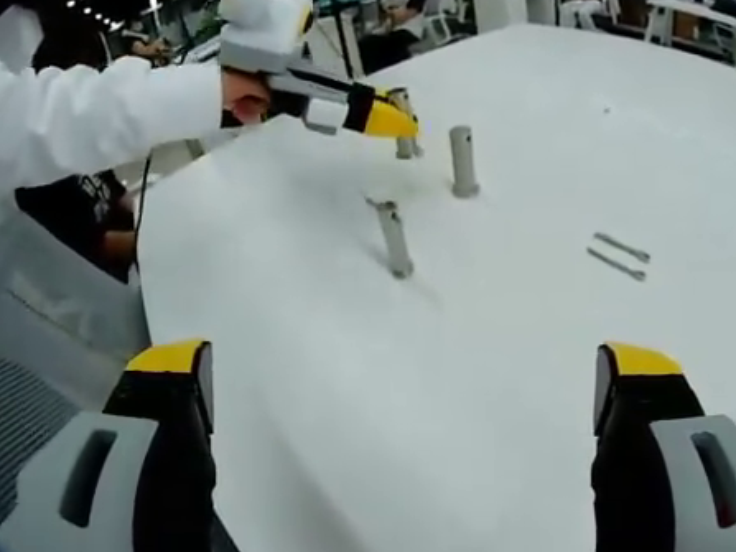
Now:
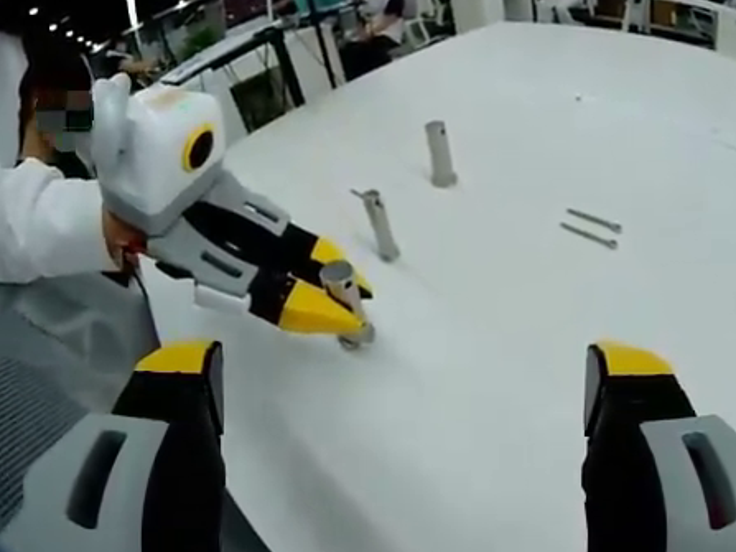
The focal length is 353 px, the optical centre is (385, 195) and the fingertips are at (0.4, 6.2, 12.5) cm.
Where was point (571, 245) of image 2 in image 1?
[596, 272]
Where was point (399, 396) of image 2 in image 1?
[402, 409]
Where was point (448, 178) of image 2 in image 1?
[470, 189]
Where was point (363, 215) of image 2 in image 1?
[376, 225]
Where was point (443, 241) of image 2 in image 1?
[462, 258]
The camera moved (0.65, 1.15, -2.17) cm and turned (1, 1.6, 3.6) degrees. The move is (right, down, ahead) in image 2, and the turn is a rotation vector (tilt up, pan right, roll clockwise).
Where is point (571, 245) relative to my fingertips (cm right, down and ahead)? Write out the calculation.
In image 1: (596, 272)
Lens distortion: too large to triangulate
Depth ≈ 24.5 cm
Right of the camera ≈ 14.4 cm
Down from the camera ≈ 3.9 cm
From the fingertips = (right, down, depth) − fingertips = (14.4, 3.9, 24.5) − (0.4, 6.2, 12.5) = (14.0, -2.3, 12.0) cm
Between the fingers? no
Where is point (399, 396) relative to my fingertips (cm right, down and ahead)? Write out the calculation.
In image 1: (402, 409)
Lens distortion: too large to triangulate
Depth ≈ 18.5 cm
Right of the camera ≈ 0.8 cm
Down from the camera ≈ 11.9 cm
From the fingertips = (right, down, depth) − fingertips = (0.8, 11.9, 18.5) − (0.4, 6.2, 12.5) = (0.4, 5.7, 6.0) cm
Between the fingers? no
